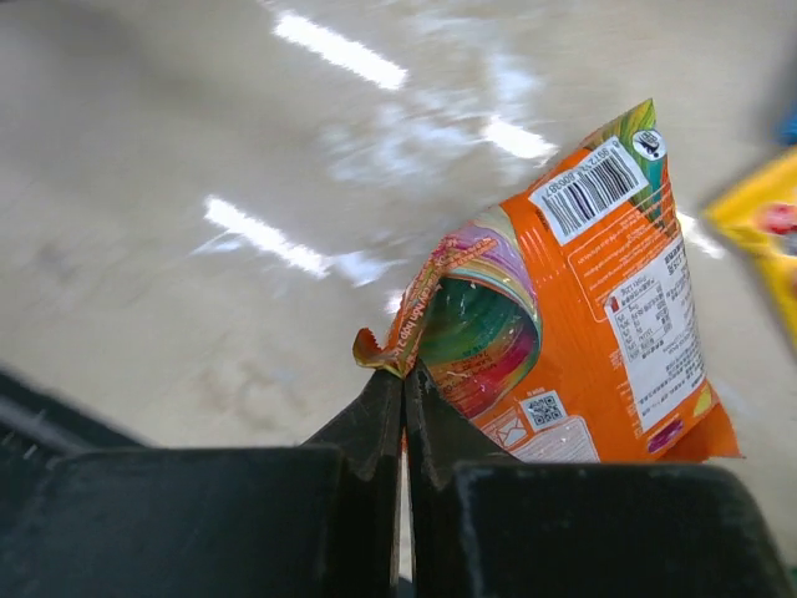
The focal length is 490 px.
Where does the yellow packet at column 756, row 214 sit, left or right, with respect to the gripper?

right

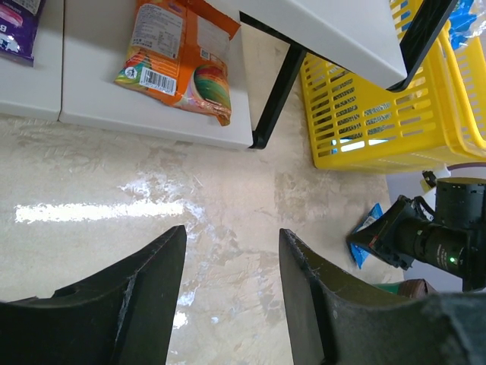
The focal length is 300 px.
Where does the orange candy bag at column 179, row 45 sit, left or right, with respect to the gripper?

left

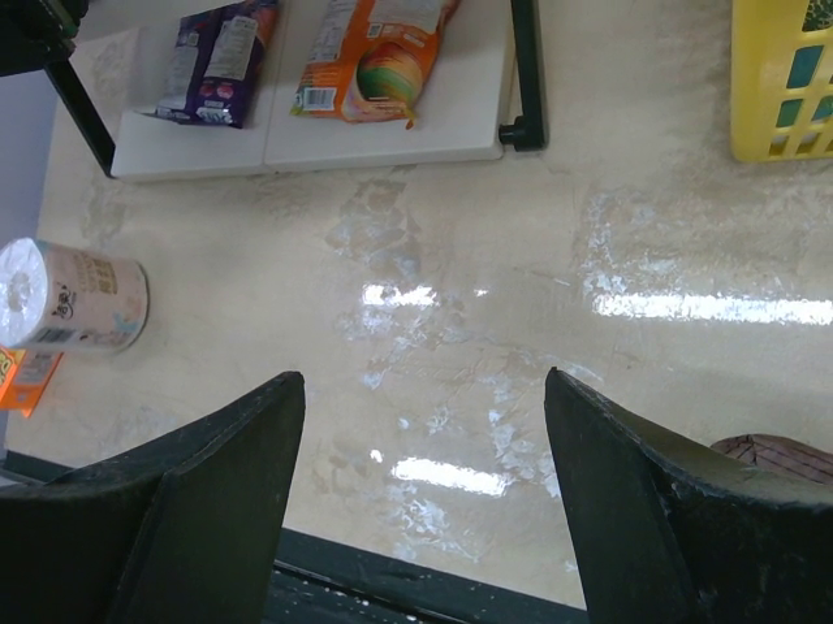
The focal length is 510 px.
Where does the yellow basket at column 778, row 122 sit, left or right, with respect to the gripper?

right

